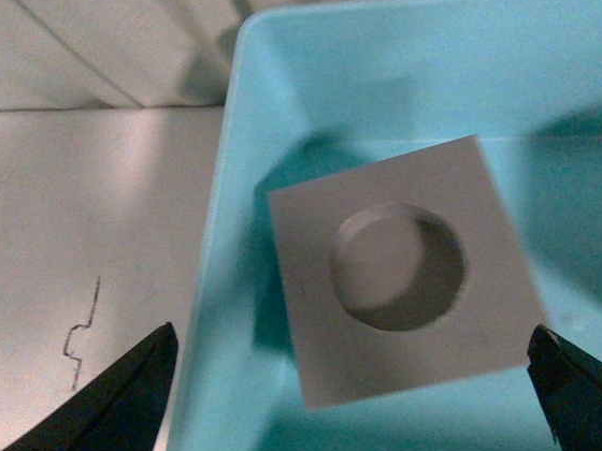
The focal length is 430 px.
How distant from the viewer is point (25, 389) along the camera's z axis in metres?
0.271

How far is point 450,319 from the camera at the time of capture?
0.147 meters

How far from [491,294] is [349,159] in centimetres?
14.3

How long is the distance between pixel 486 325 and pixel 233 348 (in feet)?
0.318

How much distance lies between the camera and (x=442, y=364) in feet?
0.467

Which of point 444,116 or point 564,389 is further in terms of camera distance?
point 444,116

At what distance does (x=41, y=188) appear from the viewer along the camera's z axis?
13.14 inches

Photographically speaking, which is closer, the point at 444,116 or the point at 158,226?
the point at 444,116

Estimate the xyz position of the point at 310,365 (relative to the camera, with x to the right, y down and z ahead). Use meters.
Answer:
(0.003, 0.050, 0.152)

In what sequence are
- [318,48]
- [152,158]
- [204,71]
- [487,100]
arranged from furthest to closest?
[152,158], [204,71], [487,100], [318,48]

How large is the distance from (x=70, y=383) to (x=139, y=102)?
0.673 feet

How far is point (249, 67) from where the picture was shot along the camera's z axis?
0.639 feet

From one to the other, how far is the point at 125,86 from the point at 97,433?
284 millimetres

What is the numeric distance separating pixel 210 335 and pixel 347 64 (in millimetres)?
143

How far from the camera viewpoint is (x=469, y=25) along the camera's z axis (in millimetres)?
184

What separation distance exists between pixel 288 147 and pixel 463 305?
135 mm

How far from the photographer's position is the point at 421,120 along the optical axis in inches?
9.82

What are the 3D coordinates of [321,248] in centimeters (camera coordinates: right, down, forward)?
(0.8, 0.9, 16.8)

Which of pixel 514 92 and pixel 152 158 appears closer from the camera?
pixel 514 92

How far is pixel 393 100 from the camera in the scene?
23.4 centimetres

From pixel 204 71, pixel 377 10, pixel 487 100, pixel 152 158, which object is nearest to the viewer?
pixel 377 10

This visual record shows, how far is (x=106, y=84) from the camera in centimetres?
31.1

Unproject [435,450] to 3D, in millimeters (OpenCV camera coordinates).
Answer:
(64, 107, 198)
